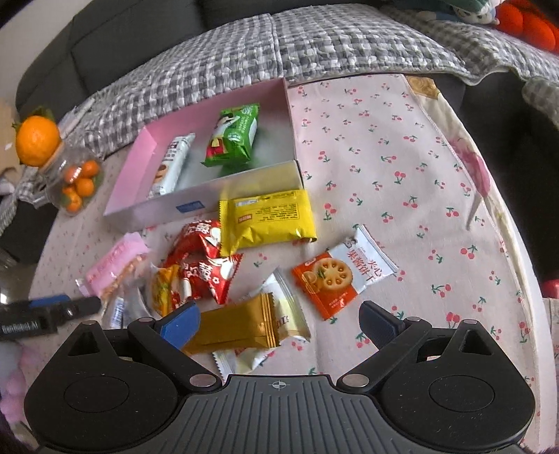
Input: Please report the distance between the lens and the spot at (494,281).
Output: The spot at (494,281) has a depth from the camera of 16.5 cm.
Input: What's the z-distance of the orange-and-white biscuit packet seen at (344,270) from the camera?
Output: The range from the camera to the orange-and-white biscuit packet seen at (344,270) is 20.1 cm.
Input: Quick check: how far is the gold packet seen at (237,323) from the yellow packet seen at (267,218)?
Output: Measured point to point, the gold packet seen at (237,323) and the yellow packet seen at (267,218) are 9.3 cm apart.
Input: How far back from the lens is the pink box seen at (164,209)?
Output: The camera is separated from the pink box seen at (164,209) by 27.2 cm.
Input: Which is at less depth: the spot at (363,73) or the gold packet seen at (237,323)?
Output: Comparing how far the spot at (363,73) and the gold packet seen at (237,323) are from the camera, the nearer is the gold packet seen at (237,323).
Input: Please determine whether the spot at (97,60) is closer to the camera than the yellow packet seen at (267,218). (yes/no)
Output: No
